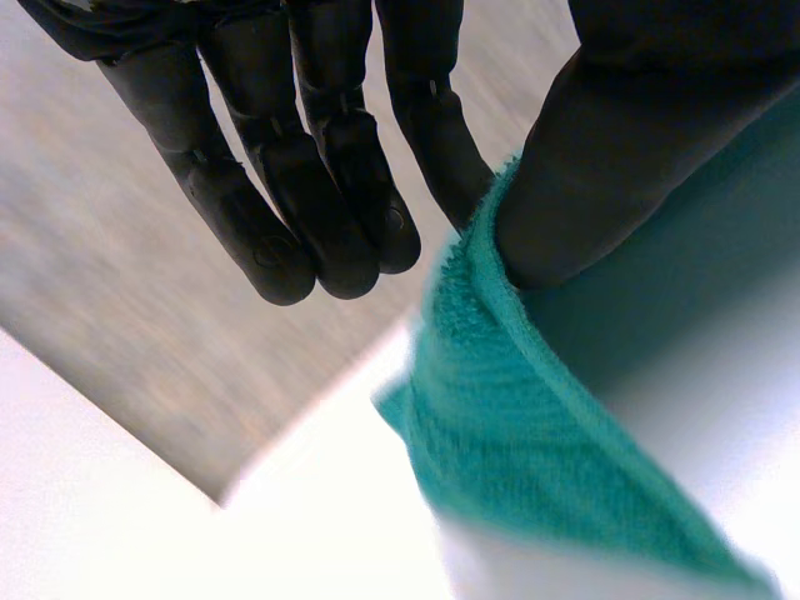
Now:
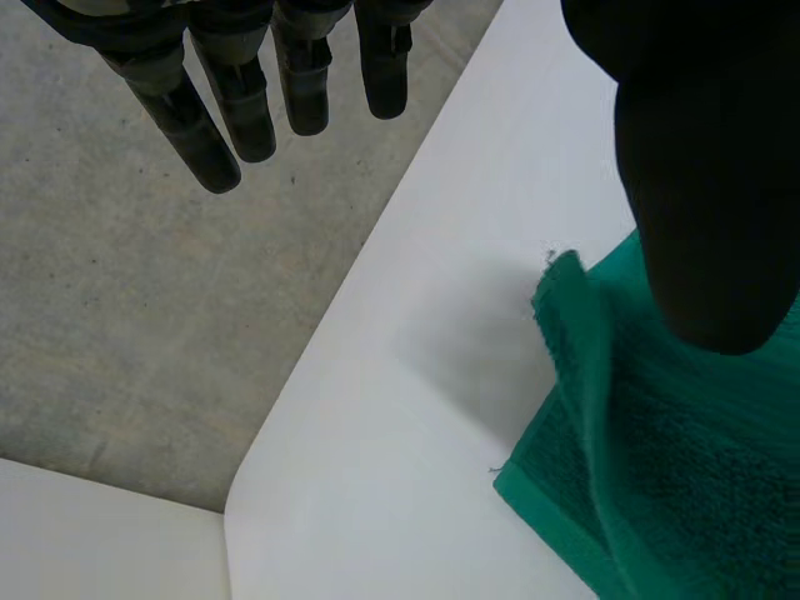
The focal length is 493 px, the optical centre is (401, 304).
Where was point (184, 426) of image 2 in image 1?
[219, 415]
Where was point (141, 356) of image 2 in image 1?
[208, 342]
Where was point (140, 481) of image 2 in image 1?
[166, 450]
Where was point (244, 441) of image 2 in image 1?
[263, 447]
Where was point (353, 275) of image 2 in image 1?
[402, 330]
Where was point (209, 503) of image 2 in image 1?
[214, 492]
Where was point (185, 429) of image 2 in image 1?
[219, 417]
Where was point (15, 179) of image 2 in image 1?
[171, 177]
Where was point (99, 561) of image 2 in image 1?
[113, 500]
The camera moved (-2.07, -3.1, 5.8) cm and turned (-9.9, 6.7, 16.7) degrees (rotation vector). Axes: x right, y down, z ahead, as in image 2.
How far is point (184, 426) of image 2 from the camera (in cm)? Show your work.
In image 1: (219, 415)
Lens distortion: small
Without the rotation = (219, 415) rotated by (9.9, -6.7, -16.7) degrees = (187, 388)
Shift in y = 388 - 426 = -38 px
Pixels from centre = 388 - 304 = 84 px
Depth = (focal length * move down - pixels from centre * move ahead) / shift = (493 * (-3.1) - 84 * 5.8) / (-38) = (-1528.3 - 487.2) / (-38) = -2015.5 / (-38) = 53.0 cm
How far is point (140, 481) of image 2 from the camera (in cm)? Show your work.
In image 1: (166, 450)
Lens distortion: small
Without the rotation = (166, 450) rotated by (9.9, -6.7, -16.7) degrees = (147, 437)
Shift in y = 437 - 481 = -44 px
Pixels from centre = 437 - 304 = 133 px
Depth = (focal length * move down - pixels from centre * move ahead) / shift = (493 * (-3.1) - 133 * 5.8) / (-44) = (-1528.3 - 771.4) / (-44) = -2299.7 / (-44) = 52.3 cm
